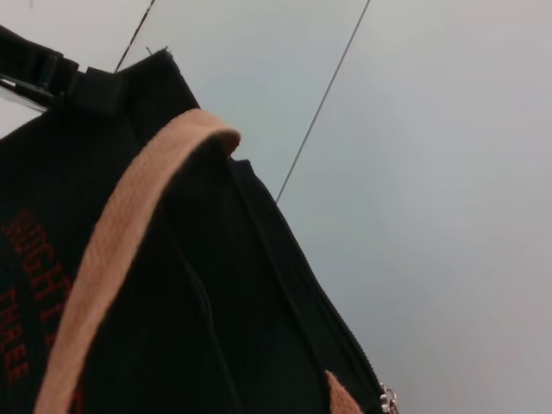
depth of the point at column 494, row 228 497 millimeters
depth of the point at column 445, row 275 498 millimeters
depth of the point at column 414, row 391 469 millimeters
